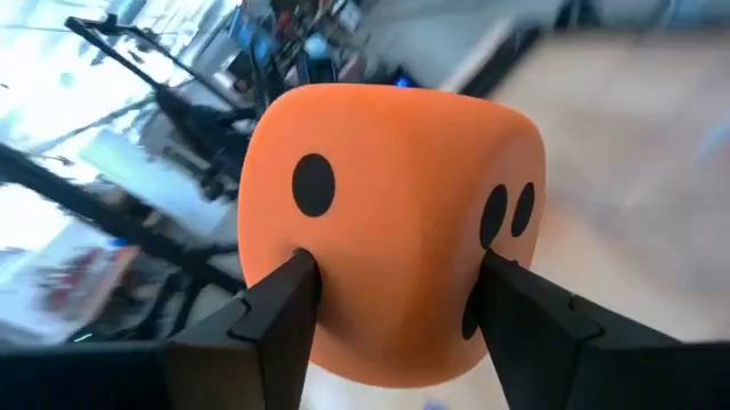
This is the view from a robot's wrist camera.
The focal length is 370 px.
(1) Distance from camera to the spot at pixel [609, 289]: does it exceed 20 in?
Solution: no
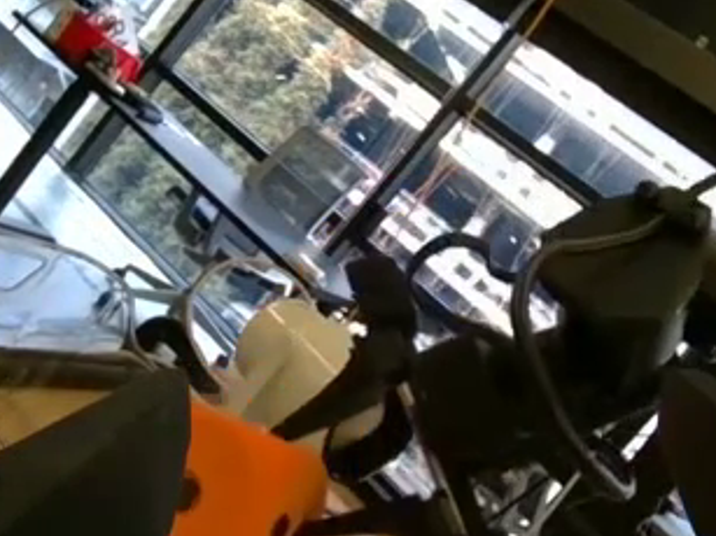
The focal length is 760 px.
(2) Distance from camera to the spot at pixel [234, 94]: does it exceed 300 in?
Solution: no
